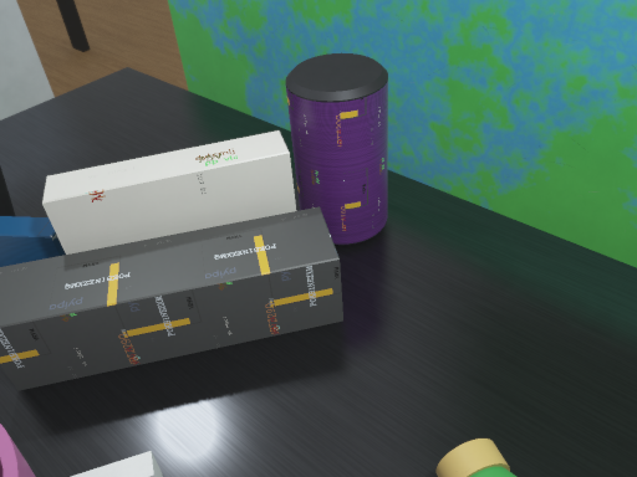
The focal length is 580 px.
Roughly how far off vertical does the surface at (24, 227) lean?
Approx. 90°.
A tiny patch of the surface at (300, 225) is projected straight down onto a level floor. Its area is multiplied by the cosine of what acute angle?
Approx. 0°.
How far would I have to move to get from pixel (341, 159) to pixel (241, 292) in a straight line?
Approx. 11 centimetres.
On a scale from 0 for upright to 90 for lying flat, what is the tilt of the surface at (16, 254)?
Approx. 0°.
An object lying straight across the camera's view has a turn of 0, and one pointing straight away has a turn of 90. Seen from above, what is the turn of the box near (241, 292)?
Approx. 12°.
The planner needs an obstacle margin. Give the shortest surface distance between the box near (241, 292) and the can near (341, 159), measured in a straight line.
Approx. 2 centimetres.
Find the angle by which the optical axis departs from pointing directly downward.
Approx. 50°.
